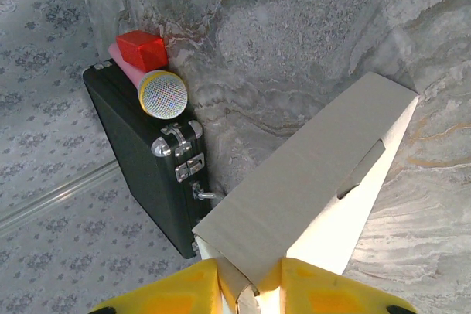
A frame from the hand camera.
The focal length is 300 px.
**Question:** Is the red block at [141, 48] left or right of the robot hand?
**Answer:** It's left for the red block at [141, 48].

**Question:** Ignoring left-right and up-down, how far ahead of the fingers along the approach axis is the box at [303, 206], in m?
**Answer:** About 0.017 m, forward only.

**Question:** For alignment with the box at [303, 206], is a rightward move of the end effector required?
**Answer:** yes

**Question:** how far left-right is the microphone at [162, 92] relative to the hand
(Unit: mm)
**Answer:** It comes to 89 mm to the left.

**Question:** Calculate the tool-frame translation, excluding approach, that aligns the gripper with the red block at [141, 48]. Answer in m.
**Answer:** You'd move 0.112 m to the left and 0.044 m up.

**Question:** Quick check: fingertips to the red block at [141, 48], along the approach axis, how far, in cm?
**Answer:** 26.7 cm in the pointing direction.

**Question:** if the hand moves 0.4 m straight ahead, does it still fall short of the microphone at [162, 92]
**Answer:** no

